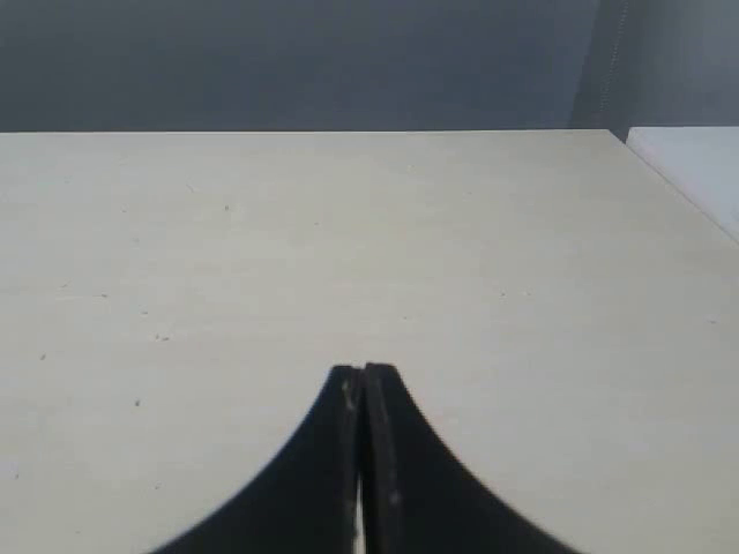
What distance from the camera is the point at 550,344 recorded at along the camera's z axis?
38.1 cm

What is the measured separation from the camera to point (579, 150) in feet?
2.09

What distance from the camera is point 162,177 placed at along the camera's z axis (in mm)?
562

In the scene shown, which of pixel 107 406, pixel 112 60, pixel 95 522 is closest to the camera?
pixel 95 522

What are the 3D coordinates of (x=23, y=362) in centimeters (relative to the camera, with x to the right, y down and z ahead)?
(-21.3, 6.8, 35.6)

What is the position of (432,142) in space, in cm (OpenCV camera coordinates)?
(7.3, -12.6, 64.8)

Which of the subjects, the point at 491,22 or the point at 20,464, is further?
the point at 491,22

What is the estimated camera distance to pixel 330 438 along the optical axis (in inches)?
3.37

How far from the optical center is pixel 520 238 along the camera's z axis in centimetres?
48.8

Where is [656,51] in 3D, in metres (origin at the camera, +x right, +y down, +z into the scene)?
(0.420, -0.294, 0.838)

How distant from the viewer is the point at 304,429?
8.9 centimetres

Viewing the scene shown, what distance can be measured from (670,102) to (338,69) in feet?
1.60

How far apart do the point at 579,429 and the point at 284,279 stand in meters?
0.23

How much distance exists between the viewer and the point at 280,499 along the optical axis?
0.07m

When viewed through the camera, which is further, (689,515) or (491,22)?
(491,22)

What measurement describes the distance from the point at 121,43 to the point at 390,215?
515 mm

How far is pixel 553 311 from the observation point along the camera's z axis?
0.41 m

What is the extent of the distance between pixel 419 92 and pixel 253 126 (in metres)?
0.26

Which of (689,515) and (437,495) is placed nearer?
(437,495)

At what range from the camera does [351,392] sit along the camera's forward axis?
0.330ft

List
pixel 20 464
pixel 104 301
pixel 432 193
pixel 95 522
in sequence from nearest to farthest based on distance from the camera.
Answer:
1. pixel 95 522
2. pixel 20 464
3. pixel 104 301
4. pixel 432 193

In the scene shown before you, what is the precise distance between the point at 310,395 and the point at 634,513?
181 millimetres

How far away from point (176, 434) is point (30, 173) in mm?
375
